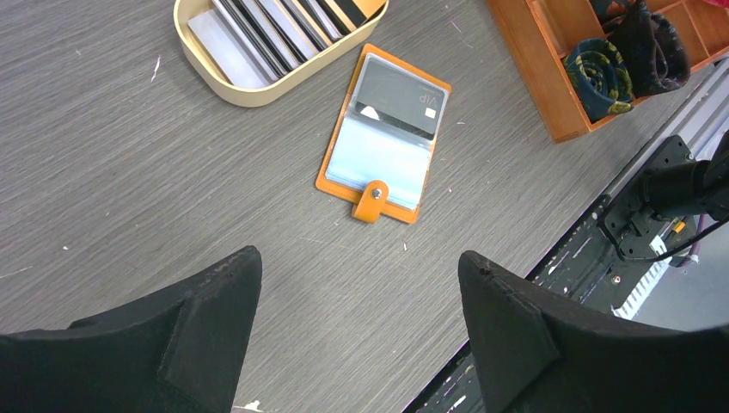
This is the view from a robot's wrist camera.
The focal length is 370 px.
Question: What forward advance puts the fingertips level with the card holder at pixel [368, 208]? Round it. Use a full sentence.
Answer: In the gripper's forward direction, the gap from the tips to the card holder at pixel [368, 208] measures 13 cm.

